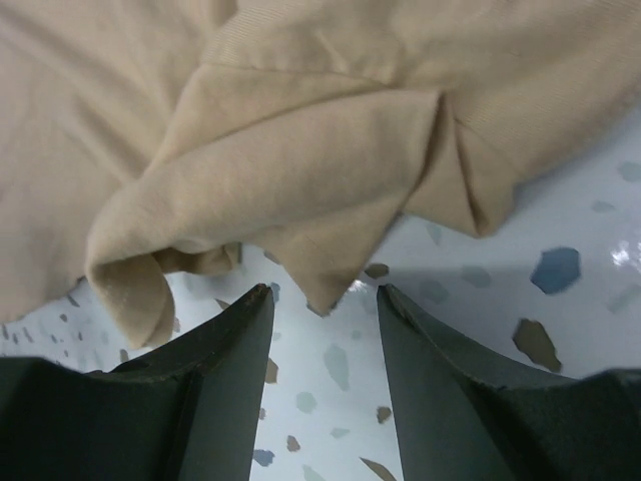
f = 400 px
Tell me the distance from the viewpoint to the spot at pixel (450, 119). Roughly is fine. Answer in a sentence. It's roughly 11 centimetres from the lens.
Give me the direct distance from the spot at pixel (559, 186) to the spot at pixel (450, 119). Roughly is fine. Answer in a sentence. I'd say 4 centimetres.
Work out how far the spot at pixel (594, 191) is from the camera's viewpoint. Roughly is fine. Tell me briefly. Estimated at 11 centimetres.
